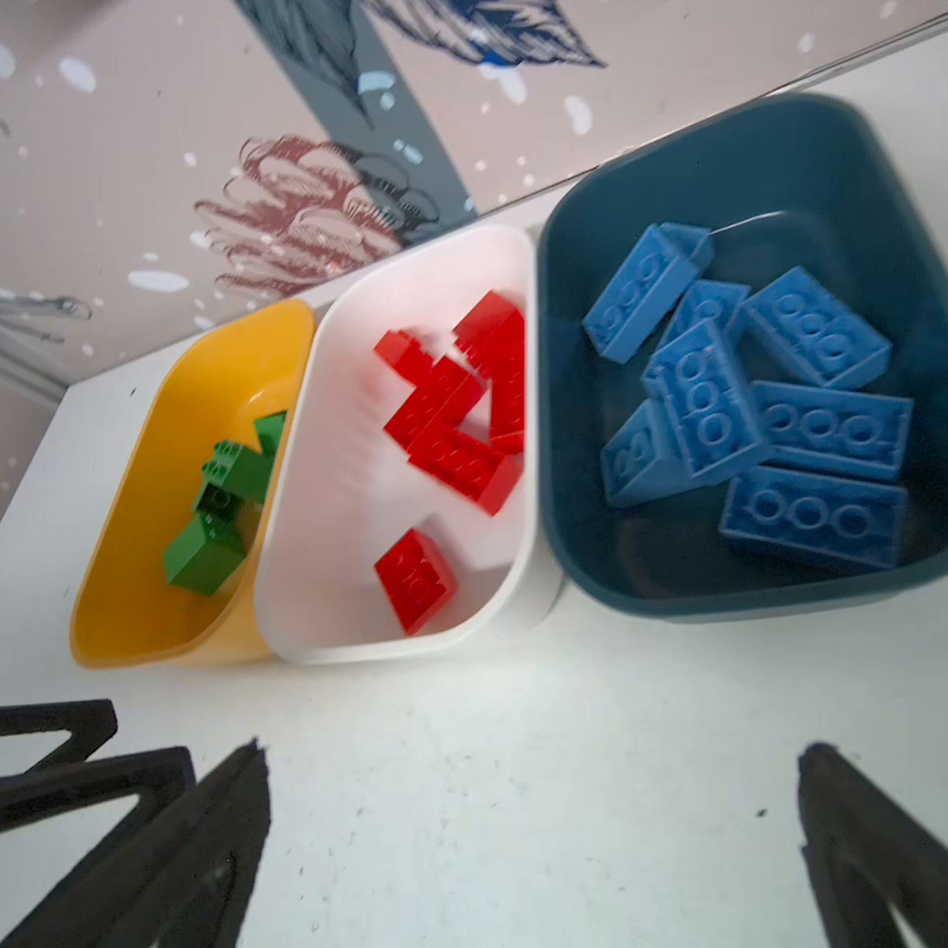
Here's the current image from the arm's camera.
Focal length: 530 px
Q1. The small blue plastic studded brick seen at x=671, y=254 is smaller than the dark teal plastic tub seen at x=781, y=172 in real life: true or false?
A1. true

Q2. Which item needs only a narrow doorway for the arm to carry it through, the blue oblong lego seen at x=813, y=518 or the dark teal plastic tub seen at x=781, y=172?
A2. the blue oblong lego

Q3. If the dark teal plastic tub seen at x=781, y=172 were pushed a little toward the left edge of the frame, would it get farther from the centre?
A3. no

